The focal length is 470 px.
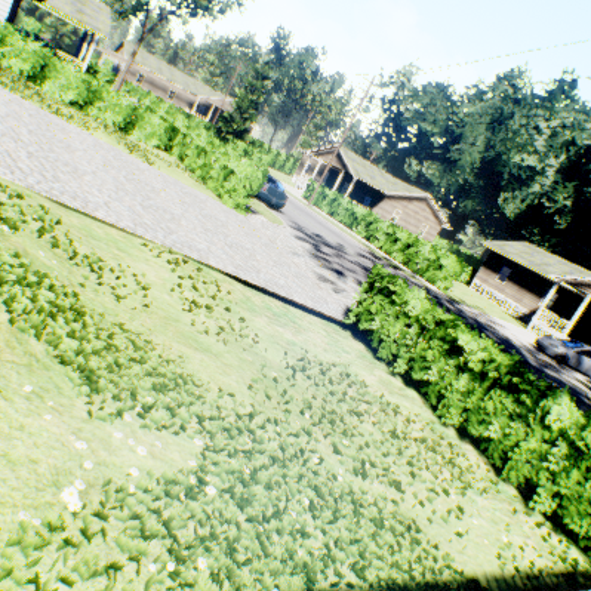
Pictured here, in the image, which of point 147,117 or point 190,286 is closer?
point 190,286

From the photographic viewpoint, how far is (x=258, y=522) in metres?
4.09

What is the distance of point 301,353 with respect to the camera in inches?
351

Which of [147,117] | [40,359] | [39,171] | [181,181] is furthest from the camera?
[147,117]

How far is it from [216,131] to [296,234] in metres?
43.6

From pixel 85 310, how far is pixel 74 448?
2117 mm

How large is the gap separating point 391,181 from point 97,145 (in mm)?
44599

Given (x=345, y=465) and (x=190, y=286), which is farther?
(x=190, y=286)

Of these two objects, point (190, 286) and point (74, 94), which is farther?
point (74, 94)

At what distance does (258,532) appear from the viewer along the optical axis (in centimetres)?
390

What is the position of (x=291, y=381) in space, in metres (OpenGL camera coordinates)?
(-0.06, -1.32, -7.51)

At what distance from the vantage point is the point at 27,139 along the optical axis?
10857 mm

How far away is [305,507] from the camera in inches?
180

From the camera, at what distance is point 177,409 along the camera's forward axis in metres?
4.75

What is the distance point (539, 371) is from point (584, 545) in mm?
14986

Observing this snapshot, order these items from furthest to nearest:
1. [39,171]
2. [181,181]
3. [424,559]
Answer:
[181,181], [39,171], [424,559]

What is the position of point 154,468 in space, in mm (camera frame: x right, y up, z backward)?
(-1115, -1365, -3913)

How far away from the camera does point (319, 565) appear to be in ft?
13.1

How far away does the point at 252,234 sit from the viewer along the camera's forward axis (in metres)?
17.2

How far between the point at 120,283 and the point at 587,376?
96.8 ft

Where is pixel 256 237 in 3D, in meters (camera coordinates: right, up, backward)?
(-1.38, 2.15, -17.16)

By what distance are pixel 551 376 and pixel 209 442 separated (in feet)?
68.4

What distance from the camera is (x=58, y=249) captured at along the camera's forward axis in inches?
251
